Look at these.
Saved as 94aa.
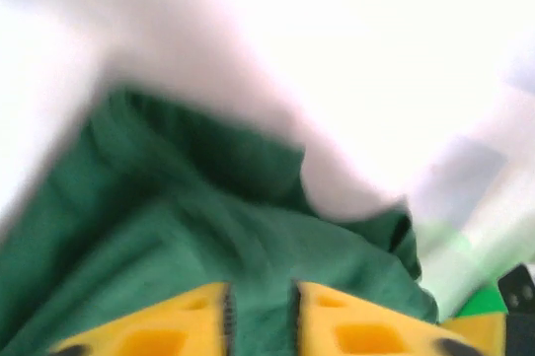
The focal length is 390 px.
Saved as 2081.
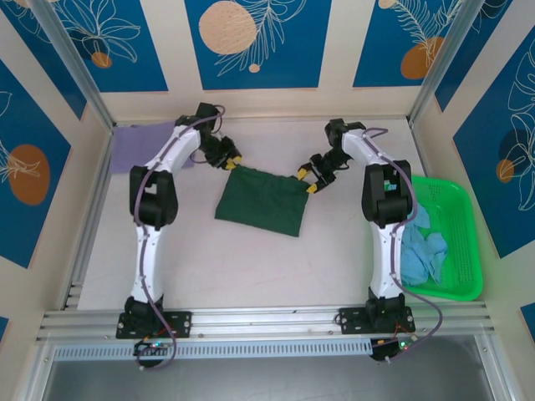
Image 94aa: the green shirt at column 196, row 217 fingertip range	8.3 centimeters
